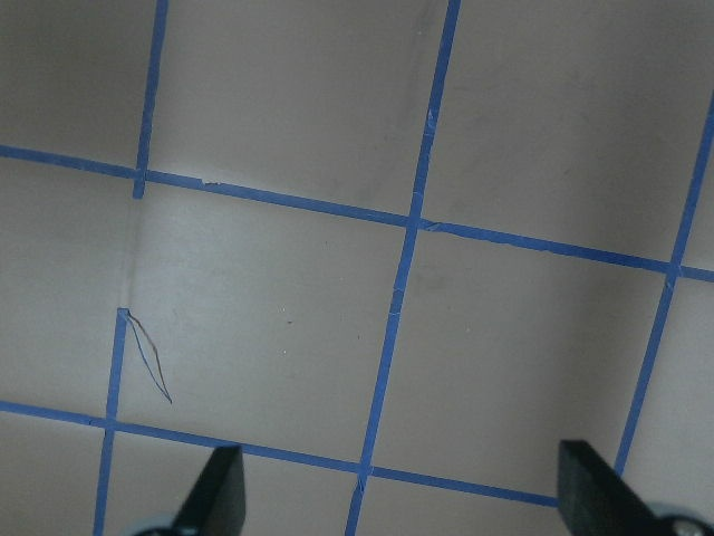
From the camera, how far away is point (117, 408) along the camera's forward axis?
0.496 meters

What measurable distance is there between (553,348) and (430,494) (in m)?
0.184

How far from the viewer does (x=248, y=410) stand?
49.4 cm

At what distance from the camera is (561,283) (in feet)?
1.544

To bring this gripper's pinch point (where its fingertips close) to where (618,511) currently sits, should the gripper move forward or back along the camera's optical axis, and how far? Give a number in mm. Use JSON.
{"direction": "back", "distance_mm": 50}

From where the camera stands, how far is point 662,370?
18.95 inches

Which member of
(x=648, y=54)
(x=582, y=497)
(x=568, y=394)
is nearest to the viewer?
(x=582, y=497)

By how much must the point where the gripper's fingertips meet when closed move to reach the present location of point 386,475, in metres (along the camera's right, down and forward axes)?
(0.015, 0.142, 0.341)

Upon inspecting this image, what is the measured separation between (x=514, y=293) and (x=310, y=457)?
9.78 inches

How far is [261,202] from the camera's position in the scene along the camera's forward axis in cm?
46.4

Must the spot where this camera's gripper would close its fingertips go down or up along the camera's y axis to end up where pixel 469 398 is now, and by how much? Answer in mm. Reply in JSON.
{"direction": "down", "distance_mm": 65}

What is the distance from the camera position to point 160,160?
46.0cm

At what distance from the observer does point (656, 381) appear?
0.483 meters

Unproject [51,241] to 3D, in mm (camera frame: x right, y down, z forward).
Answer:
(-281, -24, 473)

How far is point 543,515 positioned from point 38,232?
547mm

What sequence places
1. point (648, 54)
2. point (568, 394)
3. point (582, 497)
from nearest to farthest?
1. point (582, 497)
2. point (648, 54)
3. point (568, 394)

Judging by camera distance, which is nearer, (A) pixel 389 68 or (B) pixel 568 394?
(A) pixel 389 68

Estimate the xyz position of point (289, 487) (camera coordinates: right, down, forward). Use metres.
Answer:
(-0.068, 0.214, 0.506)

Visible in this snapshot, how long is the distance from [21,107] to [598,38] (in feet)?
1.653

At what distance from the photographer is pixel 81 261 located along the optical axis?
1.559 ft

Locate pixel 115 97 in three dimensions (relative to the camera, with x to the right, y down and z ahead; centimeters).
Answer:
(-21.3, -14.9, 45.3)

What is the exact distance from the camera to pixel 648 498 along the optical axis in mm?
501

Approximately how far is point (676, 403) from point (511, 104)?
0.319 m

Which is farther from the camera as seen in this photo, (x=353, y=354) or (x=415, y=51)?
(x=353, y=354)

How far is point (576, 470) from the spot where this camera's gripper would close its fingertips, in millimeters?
52

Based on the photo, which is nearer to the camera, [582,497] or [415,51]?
[582,497]

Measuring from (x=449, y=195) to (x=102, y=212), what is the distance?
0.312 m
